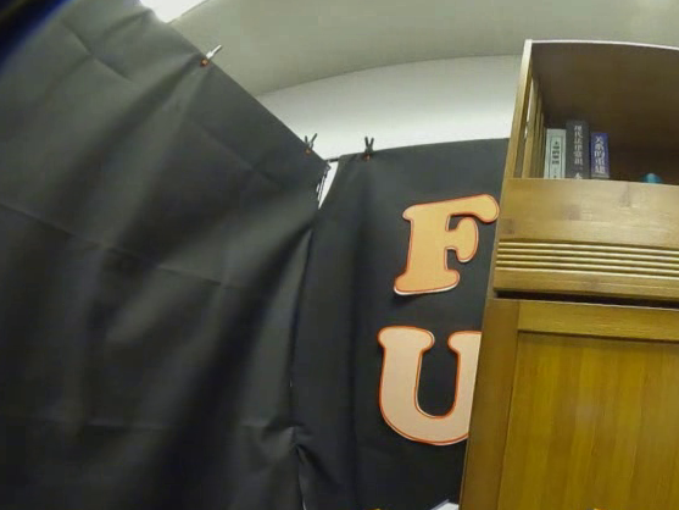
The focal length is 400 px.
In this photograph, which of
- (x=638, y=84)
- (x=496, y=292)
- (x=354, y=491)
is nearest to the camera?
(x=496, y=292)

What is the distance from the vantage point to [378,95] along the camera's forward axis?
6.677 ft

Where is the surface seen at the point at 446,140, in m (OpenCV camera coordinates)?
(0.315, -0.428, 1.197)

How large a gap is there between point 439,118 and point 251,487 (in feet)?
5.558

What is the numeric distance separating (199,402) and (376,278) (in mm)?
576

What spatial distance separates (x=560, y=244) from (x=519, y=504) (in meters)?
0.283

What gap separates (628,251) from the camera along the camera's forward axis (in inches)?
11.27

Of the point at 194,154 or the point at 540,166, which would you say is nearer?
the point at 540,166

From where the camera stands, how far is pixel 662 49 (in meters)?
0.427

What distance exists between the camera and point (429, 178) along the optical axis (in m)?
1.109

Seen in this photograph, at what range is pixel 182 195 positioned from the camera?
88.1 centimetres

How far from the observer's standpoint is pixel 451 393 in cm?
78.6

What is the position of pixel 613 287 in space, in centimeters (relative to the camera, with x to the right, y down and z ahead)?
(23.6, 2.5, 27.8)

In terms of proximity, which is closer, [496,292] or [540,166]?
[496,292]

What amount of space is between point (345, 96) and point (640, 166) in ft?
6.166

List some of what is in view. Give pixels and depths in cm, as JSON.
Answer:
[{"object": "shoe cabinet", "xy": [640, 245], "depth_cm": 28.2}]

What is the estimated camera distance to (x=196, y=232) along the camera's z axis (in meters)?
0.912

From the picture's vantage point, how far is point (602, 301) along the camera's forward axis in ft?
0.942
